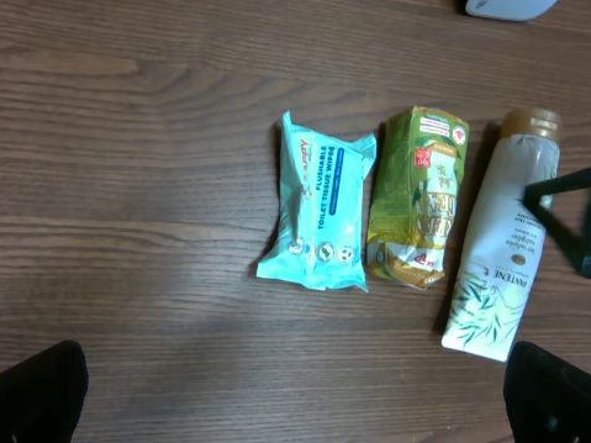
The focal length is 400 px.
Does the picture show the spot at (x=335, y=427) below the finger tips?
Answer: Yes.
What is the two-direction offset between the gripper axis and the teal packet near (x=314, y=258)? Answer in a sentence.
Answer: Go 1.8 cm to the right and 7.5 cm down.
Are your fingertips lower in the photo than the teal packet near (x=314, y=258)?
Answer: Yes.
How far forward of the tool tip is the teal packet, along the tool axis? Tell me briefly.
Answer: Approximately 17.3 cm.
